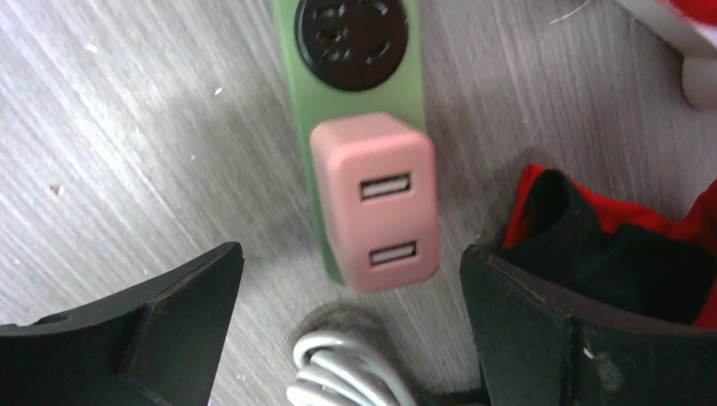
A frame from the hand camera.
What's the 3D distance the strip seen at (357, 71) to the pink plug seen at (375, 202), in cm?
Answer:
5 cm.
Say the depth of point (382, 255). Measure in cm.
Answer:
9 cm.
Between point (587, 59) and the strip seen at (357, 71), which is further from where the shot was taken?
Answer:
Point (587, 59).
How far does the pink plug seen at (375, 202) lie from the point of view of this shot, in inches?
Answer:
3 in.
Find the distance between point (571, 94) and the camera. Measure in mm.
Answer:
176 mm.
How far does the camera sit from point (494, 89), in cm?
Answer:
17 cm.
